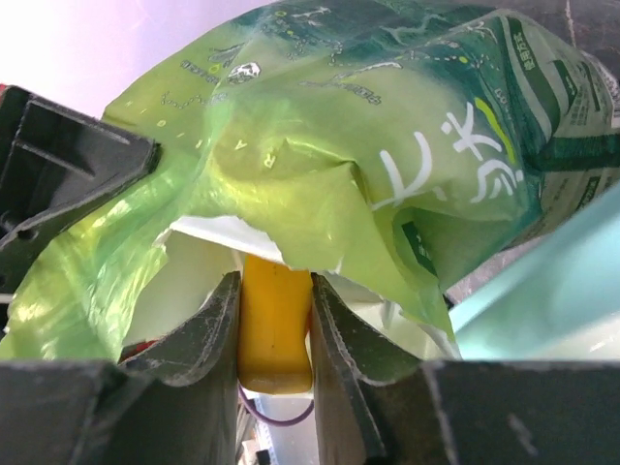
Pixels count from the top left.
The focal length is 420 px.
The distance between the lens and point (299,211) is 4 inches.
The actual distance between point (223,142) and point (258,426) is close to 35 inches.
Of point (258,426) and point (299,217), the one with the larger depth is point (258,426).
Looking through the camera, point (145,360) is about 3 inches away.
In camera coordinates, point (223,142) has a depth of 5 inches.
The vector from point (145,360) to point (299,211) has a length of 2 inches.
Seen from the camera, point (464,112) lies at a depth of 5 inches.
